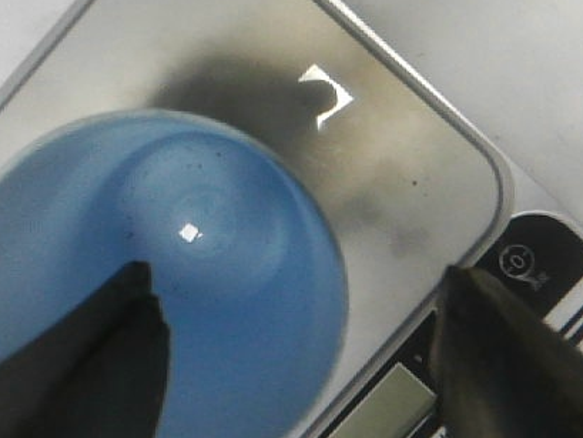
Q1. Depth estimate for the point at (414, 427), please. Round it. Answer in a sentence.
A1. The distance between the camera and the point at (414, 427) comes out to 0.24 metres.

Q2. Estimate depth: the point at (412, 373). Round it. Use a full sentence.
A2. Relative to the camera, the point at (412, 373) sits at a depth of 0.24 metres.

Q3. dist the point at (414, 427) to the point at (117, 134)? Round it. Use a full sentence.
A3. Going straight from the point at (414, 427) to the point at (117, 134) covers 0.14 metres.

Q4. Need to know the nearer one: the point at (197, 50) or the point at (117, 134). Use a full sentence.
A4. In the depth comparison of the point at (197, 50) and the point at (117, 134), the closer one is the point at (117, 134).

Q5. From this vantage point, how far off is the point at (195, 293)? Round it. Use a full sentence.
A5. Relative to the camera, the point at (195, 293) sits at a depth of 0.21 metres.

